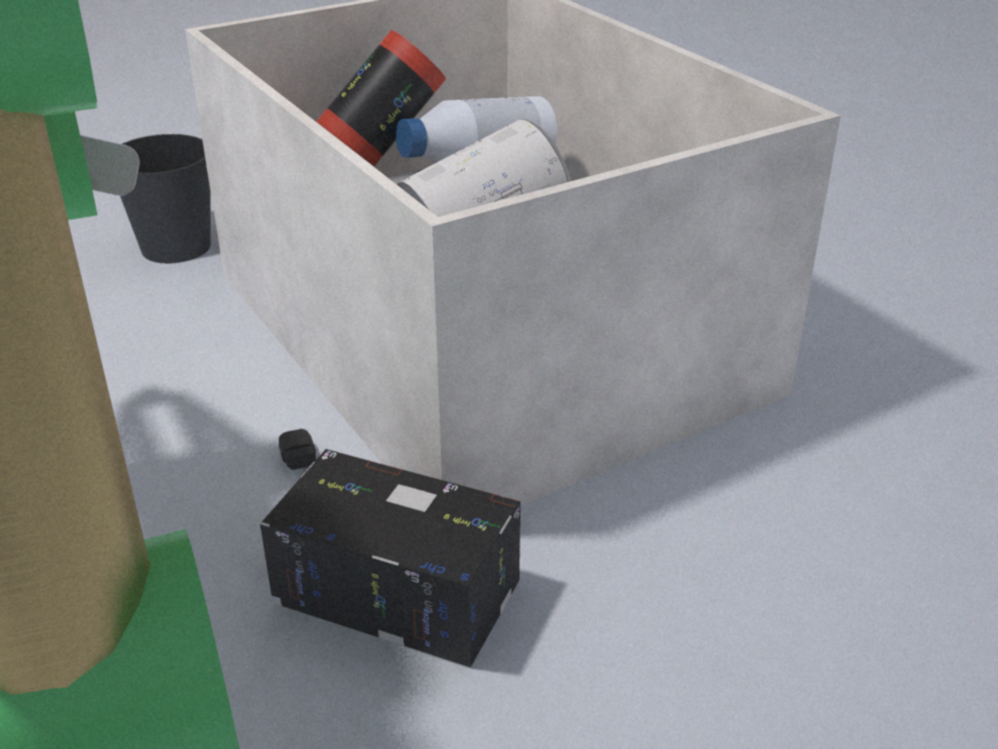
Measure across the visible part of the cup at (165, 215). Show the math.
Real size: about 12.1 cm
Edges: (165, 134), (165, 263)
Size in the image = 263 - 134 = 129 px
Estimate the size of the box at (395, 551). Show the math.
Real size: about 14.9 cm
Edges: (270, 511), (513, 590)
Size in the image = sqrt((513 - 270)^2 + (590 - 511)^2) = 256 px
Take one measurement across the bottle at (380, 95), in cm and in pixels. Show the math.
Real size: about 5.4 cm
Edges: (354, 74), (407, 118)
Size in the image = sqrt((407 - 354)^2 + (118 - 74)^2) = 69 px
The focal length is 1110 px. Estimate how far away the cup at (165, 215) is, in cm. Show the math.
Depth = focal length * real size / size in the image = 1110 * 12.1 / 129 = 104.1 cm
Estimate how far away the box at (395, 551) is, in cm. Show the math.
Depth = focal length * real size / size in the image = 1110 * 14.9 / 256 = 64.6 cm
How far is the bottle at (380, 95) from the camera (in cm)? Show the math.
Depth = focal length * real size / size in the image = 1110 * 5.4 / 69 = 86.9 cm
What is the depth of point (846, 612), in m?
0.657
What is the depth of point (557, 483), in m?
0.745
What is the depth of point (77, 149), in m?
0.452
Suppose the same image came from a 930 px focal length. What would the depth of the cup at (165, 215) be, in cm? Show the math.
Depth = focal length * real size / size in the image = 930 * 12.1 / 129 = 87.2 cm
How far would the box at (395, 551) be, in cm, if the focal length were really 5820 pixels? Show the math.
Depth = focal length * real size / size in the image = 5820 * 14.9 / 256 = 338.7 cm
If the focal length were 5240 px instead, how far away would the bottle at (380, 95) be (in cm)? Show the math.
Depth = focal length * real size / size in the image = 5240 * 5.4 / 69 = 410.1 cm
